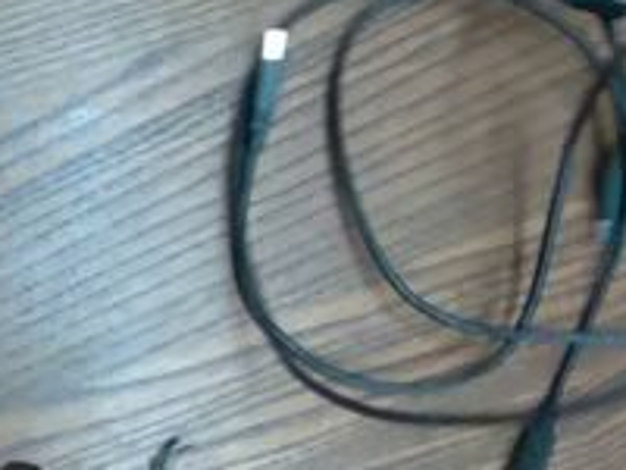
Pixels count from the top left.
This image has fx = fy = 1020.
From the camera's point of view, is point 558,371 more than 74 cm away? True or false?
False.
Estimate the camera's range to point 395,267.
44.5 cm.
How far do you reckon point 98,314 is from point 139,352?
2.2 cm.
Let me know the depth of point 352,139.
44.3 cm.
How far does the camera sit from point 133,402?
40.6 cm.
Depth to point 98,314, please.
40.4 cm.
Say the depth of point 336,399.
43.3 cm.
